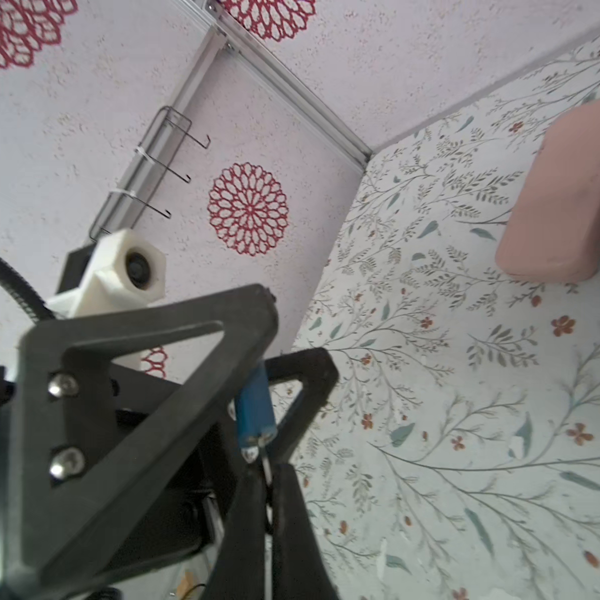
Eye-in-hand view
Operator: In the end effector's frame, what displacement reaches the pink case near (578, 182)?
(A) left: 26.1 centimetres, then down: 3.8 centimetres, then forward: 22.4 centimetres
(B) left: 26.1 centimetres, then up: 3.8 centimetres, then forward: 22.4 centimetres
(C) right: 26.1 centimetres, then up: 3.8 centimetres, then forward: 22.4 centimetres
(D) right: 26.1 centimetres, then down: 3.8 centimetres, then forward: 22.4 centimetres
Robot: (C)
